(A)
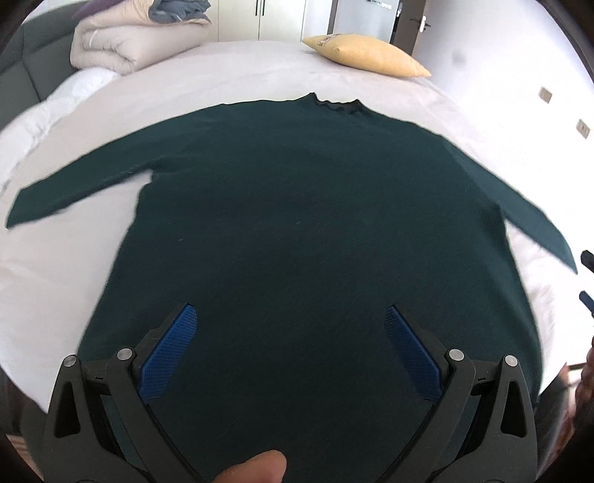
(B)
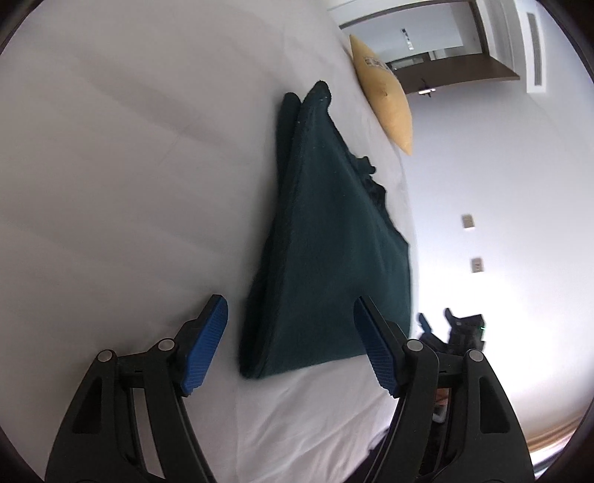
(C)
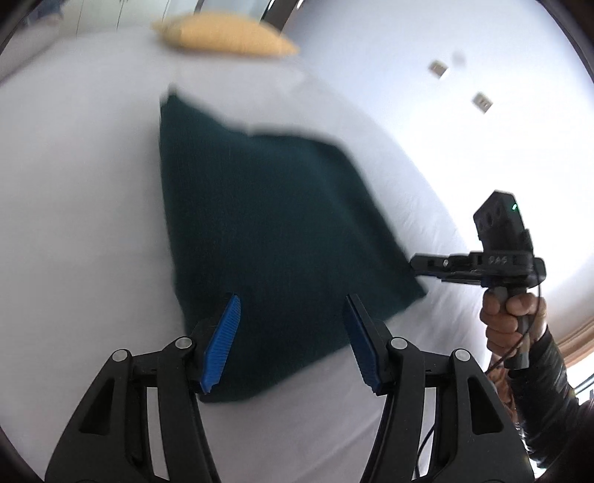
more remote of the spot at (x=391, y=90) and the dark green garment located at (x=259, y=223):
The spot at (x=391, y=90).
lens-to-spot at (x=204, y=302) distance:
0.162 metres.
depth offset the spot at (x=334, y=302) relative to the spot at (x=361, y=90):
-1.206 metres.
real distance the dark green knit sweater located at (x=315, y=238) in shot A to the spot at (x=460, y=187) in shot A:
0.288 metres.
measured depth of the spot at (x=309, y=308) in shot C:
0.193 metres.
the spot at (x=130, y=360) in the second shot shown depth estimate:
0.065 metres.
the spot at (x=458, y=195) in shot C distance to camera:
1.233 metres.
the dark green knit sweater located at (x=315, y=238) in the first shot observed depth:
0.214 metres.
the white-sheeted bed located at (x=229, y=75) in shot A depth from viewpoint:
0.523 metres.
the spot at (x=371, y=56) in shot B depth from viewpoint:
0.518 metres.
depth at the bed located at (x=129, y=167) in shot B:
0.078 metres.
